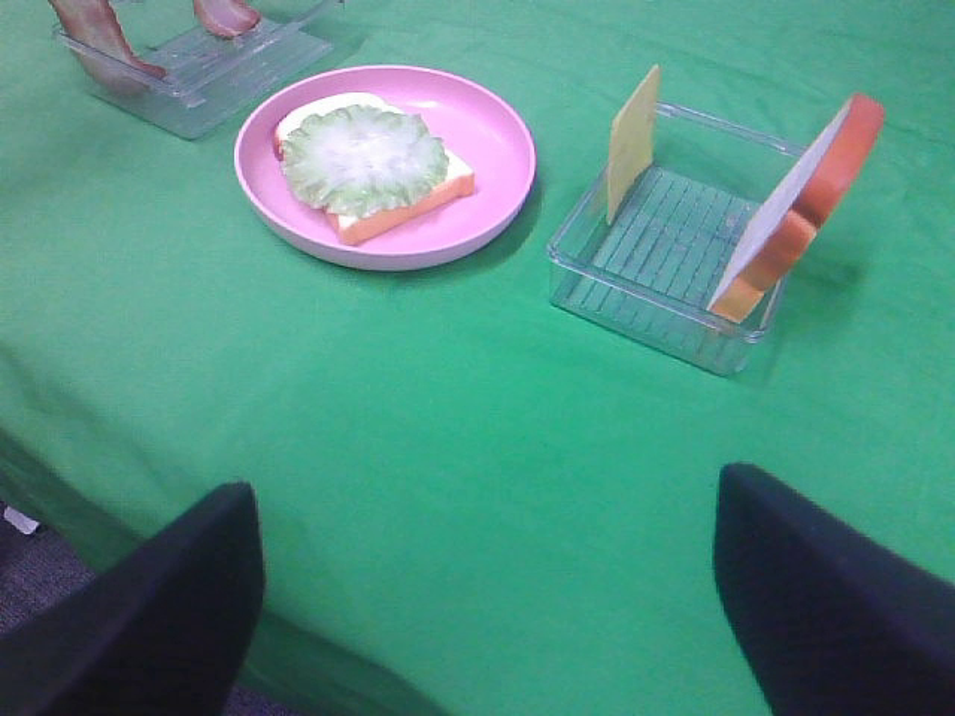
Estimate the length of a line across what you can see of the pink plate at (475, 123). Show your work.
True size ≈ 20.0 cm
Opposite edges: (236, 167), (534, 167)
Apparent size = 534 − 236 = 298 px
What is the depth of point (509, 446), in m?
0.403
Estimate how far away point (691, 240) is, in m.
0.522
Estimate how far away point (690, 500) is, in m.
0.391
